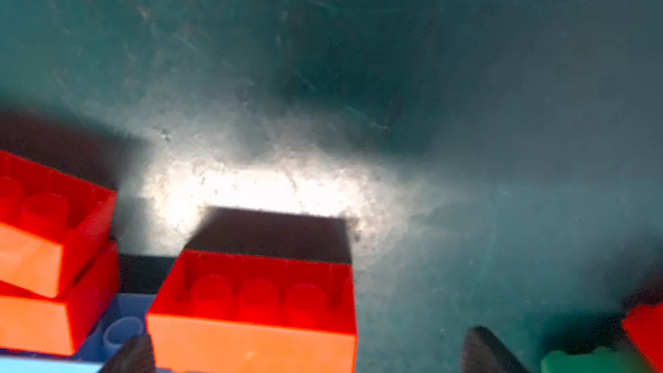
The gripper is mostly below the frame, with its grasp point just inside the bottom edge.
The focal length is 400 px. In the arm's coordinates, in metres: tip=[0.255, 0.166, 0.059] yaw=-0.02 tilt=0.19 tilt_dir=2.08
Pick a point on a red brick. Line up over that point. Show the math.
Red brick: pixel (252, 328)
Spot straight below the gripper: (295, 282)
Error right in the picture ≈ -0.012 m
Error up in the picture ≈ -0.007 m
Picture right, in the arm's axes = (cos(yaw), sin(yaw)) = (cos(-0.02), sin(-0.02)) = (1.000, -0.020)
Picture up, in the arm's axes = (-sin(yaw), cos(yaw)) = (0.020, 1.000)
Move = error right × picture right + error up × picture up = -0.012 × (1.000, -0.020) + (-0.007) × (0.020, 1.000) = (-0.012, -0.007) m
Target = tip + move = (0.255, 0.166) + (-0.012, -0.007) = (0.243, 0.159) m
Distance to move = √((-0.012)² + (-0.007)²) = 0.014 m
Already lined up (within 0.02 m)? 0.014 < 0.02, so yes
